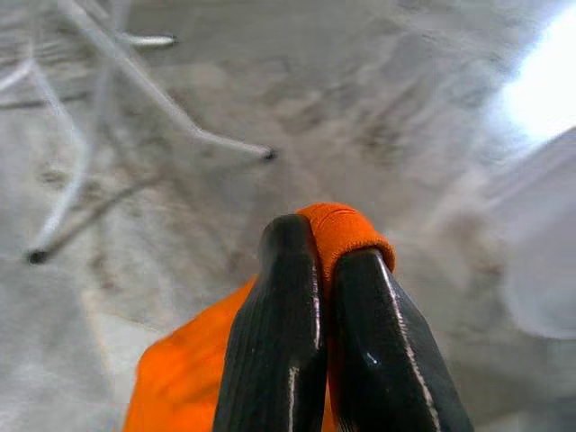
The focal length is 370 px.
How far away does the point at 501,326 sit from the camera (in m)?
0.877

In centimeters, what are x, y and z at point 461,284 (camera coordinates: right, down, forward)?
(41.5, 16.6, 89.6)

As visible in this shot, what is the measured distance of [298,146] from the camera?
1.007m

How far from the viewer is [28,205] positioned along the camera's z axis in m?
0.817

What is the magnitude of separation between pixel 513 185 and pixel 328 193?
1.794 feet

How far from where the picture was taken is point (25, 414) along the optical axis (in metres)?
0.629

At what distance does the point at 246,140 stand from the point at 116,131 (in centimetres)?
33.4

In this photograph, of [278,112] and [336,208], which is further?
[278,112]

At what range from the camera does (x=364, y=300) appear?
0.206 feet

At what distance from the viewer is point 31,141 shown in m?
0.886

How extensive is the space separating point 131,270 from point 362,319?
2.683ft

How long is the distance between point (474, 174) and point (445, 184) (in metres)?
0.119

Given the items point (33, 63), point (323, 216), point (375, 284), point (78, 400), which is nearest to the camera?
point (375, 284)

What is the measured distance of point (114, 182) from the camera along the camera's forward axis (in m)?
0.873

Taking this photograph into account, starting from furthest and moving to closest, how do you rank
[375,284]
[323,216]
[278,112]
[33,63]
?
[278,112] > [33,63] > [323,216] > [375,284]

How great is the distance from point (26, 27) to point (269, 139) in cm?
80.3

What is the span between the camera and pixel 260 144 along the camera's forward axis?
38.91 inches

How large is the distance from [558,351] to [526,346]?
81 mm

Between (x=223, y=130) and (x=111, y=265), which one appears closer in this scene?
(x=111, y=265)

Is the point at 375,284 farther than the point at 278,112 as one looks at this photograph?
No

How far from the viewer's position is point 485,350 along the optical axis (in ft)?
2.799

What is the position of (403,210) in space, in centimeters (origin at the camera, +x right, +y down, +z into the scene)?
(29.2, -1.9, 96.2)

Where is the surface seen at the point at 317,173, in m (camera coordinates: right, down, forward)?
(0.065, -0.118, 0.972)
